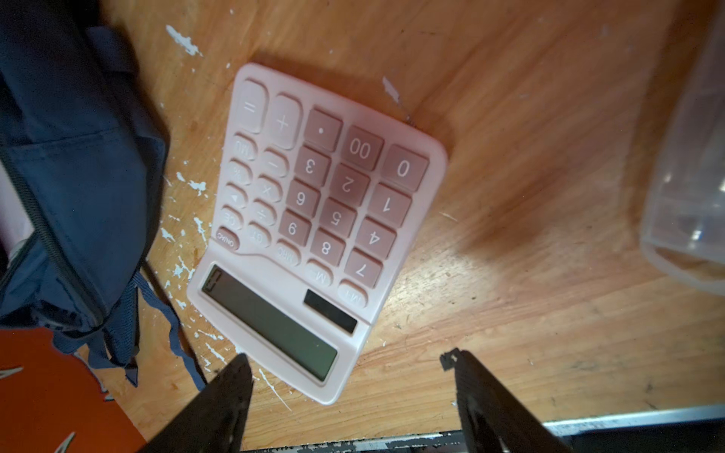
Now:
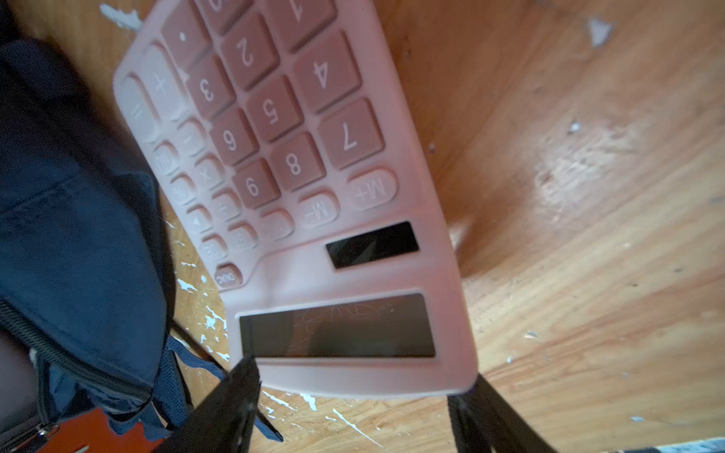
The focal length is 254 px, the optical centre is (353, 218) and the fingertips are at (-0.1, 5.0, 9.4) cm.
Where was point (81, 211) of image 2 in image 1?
[109, 154]
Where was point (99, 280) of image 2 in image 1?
[104, 207]
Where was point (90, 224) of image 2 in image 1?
[112, 165]
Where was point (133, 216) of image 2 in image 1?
[143, 168]
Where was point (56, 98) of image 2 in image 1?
[116, 72]
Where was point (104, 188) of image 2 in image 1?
[130, 143]
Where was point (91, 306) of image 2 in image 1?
[91, 225]
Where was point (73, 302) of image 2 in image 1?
[80, 218]
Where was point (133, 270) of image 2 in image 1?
[131, 208]
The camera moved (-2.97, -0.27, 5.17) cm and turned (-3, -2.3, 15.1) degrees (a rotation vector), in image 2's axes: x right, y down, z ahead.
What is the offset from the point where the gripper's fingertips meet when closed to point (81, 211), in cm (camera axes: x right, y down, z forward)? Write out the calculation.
Match in image 1: (109, 154)
Lens distortion: small
Without the rotation = (109, 154) rotated by (3, 2.3, -15.1) degrees = (117, 205)
Parallax in x = 117 - 81 = 36 px
Pixels from centre = 117 - 353 = -236 px
Depth = (focal length * move right - pixels from centre * move ahead) / parallax = (254 * (-2.97) - (-236) * 5.17) / 36 = (-754.38 - (-1220.12)) / 36 = 465.74 / 36 = 12.9 cm
Right of the camera = (x - centre x) * depth / focal length = (81 - 353) * 12.9 / 254 = -13.8 cm
Down from the camera = (y - centre y) * depth / focal length = (211 - 218) * 12.9 / 254 = -0.4 cm
From the fingertips = (right, down, depth) - fingertips = (-13.8, -0.4, 12.9) - (-0.1, 5.0, 9.4) = (-13.7, -5.4, 3.5) cm
If I closed now, would that point be between the fingertips? no
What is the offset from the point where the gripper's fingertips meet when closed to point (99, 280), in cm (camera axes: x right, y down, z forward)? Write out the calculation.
Match in image 1: (104, 207)
Lens distortion: small
Without the rotation = (104, 207) rotated by (3, 2.3, -15.1) degrees = (128, 256)
Parallax in x = 128 - 99 = 29 px
Pixels from centre = 128 - 353 = -225 px
Depth = (focal length * move right - pixels from centre * move ahead) / parallax = (254 * (-2.97) - (-225) * 5.17) / 29 = (-754.38 - (-1163.25)) / 29 = 408.87 / 29 = 14.1 cm
Right of the camera ≈ -14.2 cm
Down from the camera ≈ 3.2 cm
From the fingertips = (right, down, depth) - fingertips = (-14.2, 3.2, 14.1) - (-0.1, 5.0, 9.4) = (-14.1, -1.8, 4.7) cm
If I closed now, would that point be between the fingertips? no
